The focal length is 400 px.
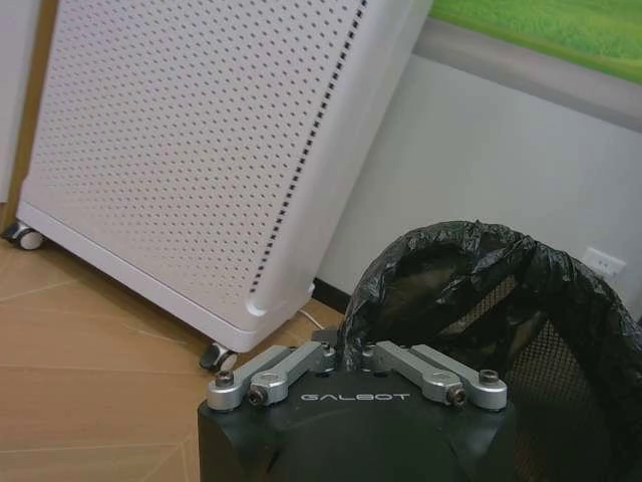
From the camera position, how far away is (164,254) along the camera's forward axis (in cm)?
68.3

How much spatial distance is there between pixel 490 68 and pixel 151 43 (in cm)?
72.0

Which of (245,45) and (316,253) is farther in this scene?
(316,253)

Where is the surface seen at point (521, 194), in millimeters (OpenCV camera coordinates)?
(467, -124, 923)

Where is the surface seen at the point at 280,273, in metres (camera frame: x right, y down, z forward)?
(-0.068, 0.043, 0.646)

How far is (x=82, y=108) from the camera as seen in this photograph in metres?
0.691

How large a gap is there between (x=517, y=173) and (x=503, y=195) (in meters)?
0.058

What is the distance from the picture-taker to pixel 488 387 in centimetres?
15.0

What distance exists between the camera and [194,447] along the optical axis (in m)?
0.537

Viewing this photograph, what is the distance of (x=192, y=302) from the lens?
68.0 cm

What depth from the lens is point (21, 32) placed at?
694 mm

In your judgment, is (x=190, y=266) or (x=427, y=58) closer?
(x=190, y=266)

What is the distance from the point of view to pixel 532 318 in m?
0.250

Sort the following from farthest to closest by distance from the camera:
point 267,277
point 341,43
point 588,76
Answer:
1. point 588,76
2. point 267,277
3. point 341,43

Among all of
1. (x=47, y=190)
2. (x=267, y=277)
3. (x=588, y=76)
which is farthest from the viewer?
(x=588, y=76)

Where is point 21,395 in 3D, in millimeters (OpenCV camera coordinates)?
(-390, 191, 509)

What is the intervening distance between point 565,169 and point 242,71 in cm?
73.8

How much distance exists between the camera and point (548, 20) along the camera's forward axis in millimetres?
853

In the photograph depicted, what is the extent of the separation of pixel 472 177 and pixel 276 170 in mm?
566

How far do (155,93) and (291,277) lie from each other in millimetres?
378

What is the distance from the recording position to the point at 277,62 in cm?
56.5

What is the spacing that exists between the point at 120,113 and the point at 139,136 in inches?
2.11

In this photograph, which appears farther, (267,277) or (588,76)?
(588,76)
